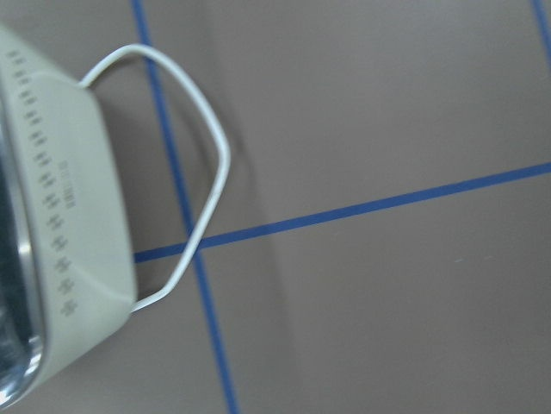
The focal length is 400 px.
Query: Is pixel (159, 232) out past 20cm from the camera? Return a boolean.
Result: true
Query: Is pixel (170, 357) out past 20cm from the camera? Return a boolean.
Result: true
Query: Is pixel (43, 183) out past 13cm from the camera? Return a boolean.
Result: true
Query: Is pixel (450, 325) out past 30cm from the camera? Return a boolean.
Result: true
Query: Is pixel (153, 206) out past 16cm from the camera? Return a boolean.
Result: true
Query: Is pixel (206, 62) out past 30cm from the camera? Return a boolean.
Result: true
